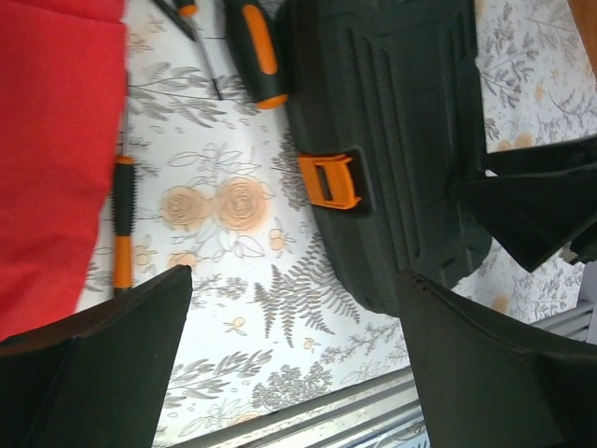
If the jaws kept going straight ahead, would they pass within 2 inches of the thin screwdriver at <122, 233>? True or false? False
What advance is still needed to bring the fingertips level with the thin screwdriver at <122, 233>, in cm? I'd say 5.3 centimetres.
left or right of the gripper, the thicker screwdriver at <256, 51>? I'd say left.
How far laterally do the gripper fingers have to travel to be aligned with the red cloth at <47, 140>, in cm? For the red cloth at <47, 140>: 11.9 centimetres left.
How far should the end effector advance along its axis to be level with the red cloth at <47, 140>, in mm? 63 millimetres.
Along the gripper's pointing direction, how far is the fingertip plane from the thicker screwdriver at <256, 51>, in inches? 5.5 inches or so.
